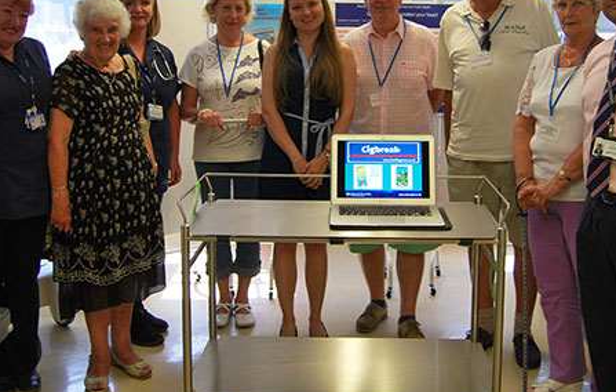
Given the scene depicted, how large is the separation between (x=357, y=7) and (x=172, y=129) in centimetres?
171

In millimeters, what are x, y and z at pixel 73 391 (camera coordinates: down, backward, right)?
(740, -2669, -889)

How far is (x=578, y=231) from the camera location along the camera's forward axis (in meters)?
2.20

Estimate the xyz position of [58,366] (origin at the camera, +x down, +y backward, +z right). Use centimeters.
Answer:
(70, -289, -103)

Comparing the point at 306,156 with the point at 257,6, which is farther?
the point at 257,6

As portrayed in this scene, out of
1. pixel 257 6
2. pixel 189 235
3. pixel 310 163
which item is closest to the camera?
pixel 189 235

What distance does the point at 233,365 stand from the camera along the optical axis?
2.29 metres

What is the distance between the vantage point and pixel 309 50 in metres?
2.84

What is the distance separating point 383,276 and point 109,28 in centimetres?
173

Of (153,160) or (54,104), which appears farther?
(153,160)

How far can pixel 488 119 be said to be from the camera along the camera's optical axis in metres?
2.81

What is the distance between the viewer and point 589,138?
6.96 feet

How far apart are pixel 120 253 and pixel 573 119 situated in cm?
164

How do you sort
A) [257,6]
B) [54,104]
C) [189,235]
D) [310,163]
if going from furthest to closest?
[257,6] → [310,163] → [54,104] → [189,235]

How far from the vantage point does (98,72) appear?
2.45 m

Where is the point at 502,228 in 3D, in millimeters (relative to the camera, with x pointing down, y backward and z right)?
(87, -1941, 525)

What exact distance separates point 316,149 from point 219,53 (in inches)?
26.0

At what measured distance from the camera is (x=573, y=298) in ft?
8.47

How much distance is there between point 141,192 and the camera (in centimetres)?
256

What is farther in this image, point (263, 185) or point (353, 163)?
point (263, 185)

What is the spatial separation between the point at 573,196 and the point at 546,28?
76cm

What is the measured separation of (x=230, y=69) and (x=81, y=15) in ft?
2.67

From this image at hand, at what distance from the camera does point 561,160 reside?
2.44 metres
